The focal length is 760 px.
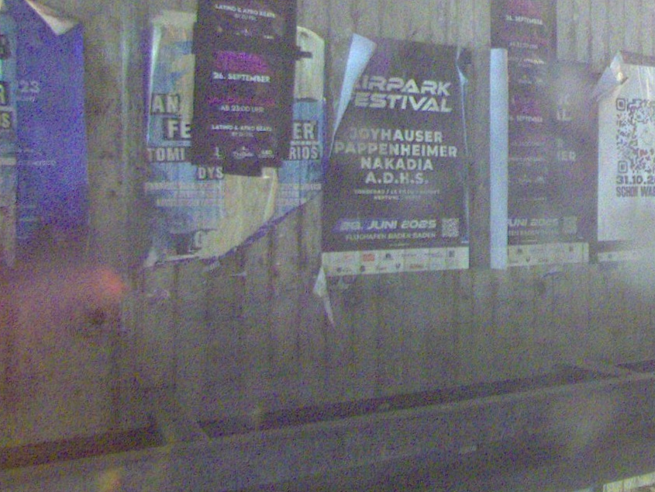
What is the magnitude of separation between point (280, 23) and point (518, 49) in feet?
3.31

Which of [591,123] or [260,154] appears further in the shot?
[591,123]

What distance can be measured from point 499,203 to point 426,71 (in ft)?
1.88

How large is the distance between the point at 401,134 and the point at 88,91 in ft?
3.42

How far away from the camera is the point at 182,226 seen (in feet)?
8.52

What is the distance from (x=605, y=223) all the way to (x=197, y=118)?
1757 mm

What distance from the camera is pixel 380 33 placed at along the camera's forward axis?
9.15 feet

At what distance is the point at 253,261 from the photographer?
2661mm

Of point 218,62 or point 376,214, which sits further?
point 376,214

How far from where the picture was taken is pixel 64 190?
2.53m

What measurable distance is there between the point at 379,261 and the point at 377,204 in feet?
0.66

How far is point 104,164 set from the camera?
2.54 meters

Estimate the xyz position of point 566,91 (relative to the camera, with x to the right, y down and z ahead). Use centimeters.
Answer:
(100, -63, 309)

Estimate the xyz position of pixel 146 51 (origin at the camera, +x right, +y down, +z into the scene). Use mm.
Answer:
(-559, -594, 2553)

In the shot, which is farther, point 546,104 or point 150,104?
point 546,104

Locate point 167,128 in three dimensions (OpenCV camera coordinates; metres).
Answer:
(-0.50, -0.36, 2.59)

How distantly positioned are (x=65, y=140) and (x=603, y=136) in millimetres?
2112

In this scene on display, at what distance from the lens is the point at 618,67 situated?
3.21m

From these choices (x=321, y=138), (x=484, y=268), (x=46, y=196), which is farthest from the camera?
(x=484, y=268)

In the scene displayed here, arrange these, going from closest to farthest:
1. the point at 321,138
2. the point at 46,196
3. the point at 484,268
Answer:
the point at 46,196 < the point at 321,138 < the point at 484,268

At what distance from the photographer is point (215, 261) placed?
263 cm

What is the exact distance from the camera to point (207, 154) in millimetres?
2607

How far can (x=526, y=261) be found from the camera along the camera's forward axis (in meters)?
3.08
